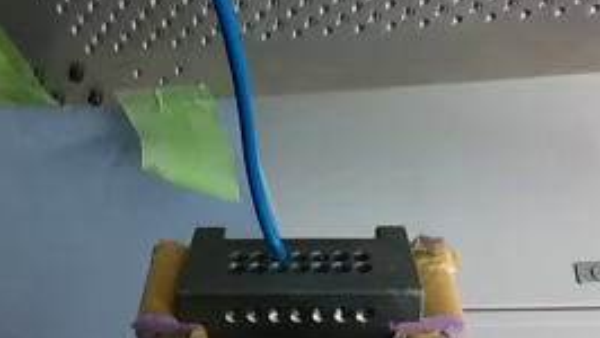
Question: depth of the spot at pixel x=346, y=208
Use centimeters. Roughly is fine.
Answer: 68 centimeters

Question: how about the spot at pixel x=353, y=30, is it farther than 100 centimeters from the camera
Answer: no

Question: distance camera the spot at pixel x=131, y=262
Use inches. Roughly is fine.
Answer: 27 inches

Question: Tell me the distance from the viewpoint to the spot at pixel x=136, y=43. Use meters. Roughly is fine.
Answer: 0.44 meters

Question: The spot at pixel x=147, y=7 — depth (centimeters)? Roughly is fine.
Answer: 41 centimeters

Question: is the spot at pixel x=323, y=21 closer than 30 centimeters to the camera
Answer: no

